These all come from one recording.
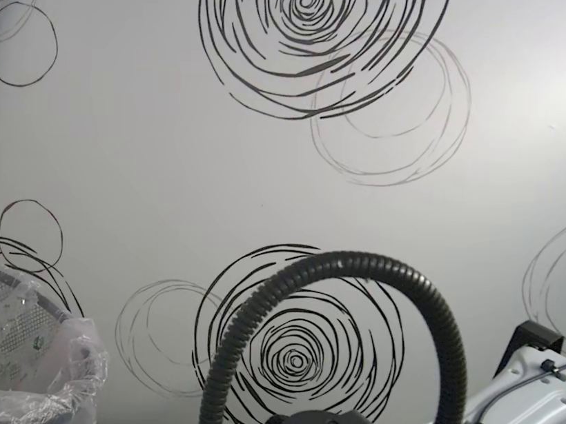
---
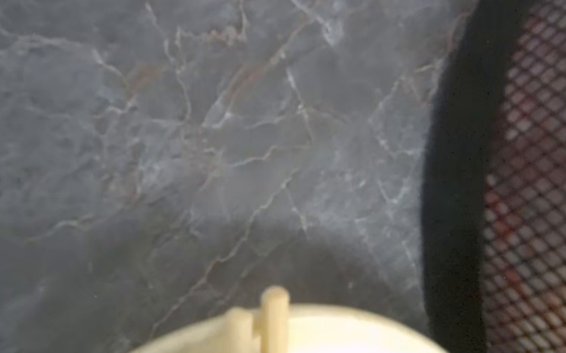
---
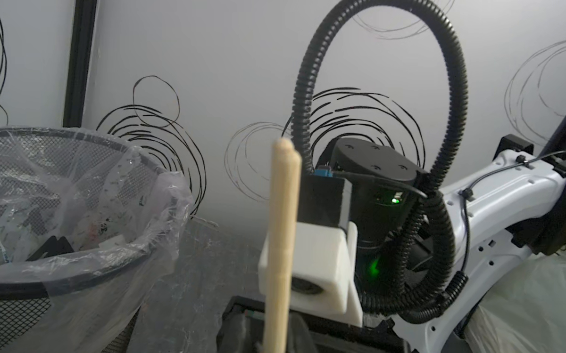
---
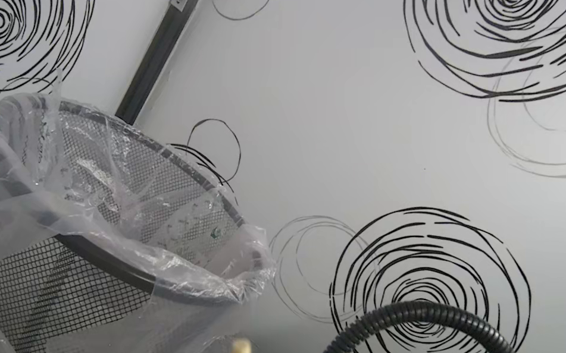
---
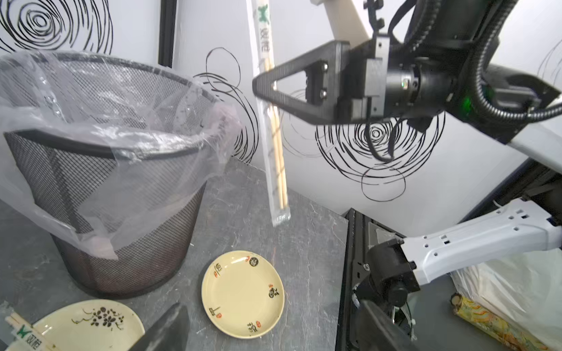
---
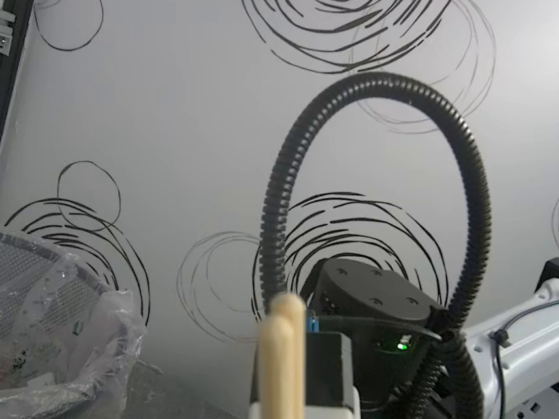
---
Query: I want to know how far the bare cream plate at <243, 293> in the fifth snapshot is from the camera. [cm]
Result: 40.7
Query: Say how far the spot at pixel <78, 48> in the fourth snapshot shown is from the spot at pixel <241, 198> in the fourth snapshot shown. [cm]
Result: 37.0
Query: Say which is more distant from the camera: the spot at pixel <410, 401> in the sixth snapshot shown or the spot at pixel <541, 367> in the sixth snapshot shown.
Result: spot at pixel <541, 367> in the sixth snapshot shown
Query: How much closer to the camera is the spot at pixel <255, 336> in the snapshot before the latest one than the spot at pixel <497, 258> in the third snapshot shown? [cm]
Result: 7.4
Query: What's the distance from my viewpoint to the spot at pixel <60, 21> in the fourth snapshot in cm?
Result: 59.1
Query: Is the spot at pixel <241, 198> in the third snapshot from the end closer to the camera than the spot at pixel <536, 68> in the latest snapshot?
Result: No
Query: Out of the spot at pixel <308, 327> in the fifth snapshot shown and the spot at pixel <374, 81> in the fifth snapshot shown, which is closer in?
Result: spot at pixel <374, 81> in the fifth snapshot shown
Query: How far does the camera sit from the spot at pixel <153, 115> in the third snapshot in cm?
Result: 73.6
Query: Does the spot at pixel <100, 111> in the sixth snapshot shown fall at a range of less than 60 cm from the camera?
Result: No
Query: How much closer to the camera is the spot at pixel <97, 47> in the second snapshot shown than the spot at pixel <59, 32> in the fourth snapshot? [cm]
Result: 51.0
